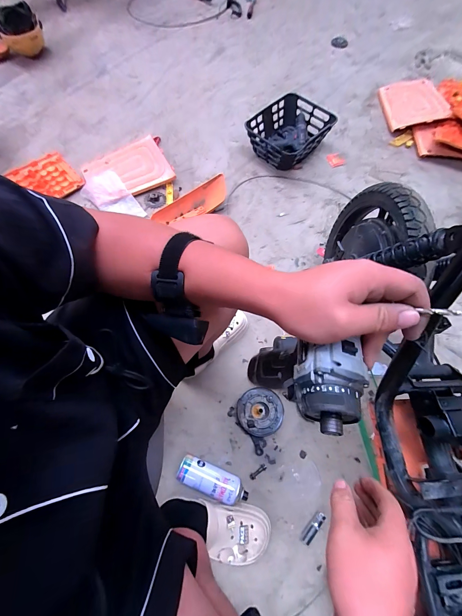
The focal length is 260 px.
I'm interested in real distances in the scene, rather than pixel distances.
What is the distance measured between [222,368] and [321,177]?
38.07 inches

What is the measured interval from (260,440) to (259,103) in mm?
1685

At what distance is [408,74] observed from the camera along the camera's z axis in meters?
1.575

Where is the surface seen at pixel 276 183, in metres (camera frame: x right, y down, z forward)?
(0.196, -0.542, 1.165)

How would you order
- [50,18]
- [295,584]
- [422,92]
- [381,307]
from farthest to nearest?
[50,18], [422,92], [295,584], [381,307]

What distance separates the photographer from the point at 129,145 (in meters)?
1.194

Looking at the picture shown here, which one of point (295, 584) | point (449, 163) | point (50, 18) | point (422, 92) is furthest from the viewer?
point (50, 18)

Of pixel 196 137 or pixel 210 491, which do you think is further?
pixel 196 137

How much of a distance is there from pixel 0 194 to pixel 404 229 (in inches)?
27.01

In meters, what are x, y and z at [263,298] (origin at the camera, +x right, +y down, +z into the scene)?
(0.030, -0.008, 0.244)

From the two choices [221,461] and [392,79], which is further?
[392,79]

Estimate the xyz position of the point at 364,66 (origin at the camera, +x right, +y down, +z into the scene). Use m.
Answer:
(0.784, -1.418, 1.586)

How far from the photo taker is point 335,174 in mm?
1205

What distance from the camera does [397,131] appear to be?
132.6 cm

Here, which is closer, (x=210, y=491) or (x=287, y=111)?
(x=210, y=491)

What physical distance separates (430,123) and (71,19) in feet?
6.724

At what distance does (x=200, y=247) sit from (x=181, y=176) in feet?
3.502

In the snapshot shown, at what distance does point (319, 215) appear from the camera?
3.601 ft

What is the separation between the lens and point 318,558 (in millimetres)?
622

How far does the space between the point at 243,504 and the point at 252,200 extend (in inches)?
41.93

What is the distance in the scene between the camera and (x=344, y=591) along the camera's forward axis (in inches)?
8.11

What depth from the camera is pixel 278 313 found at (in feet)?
0.786

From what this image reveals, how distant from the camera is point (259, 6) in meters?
1.962
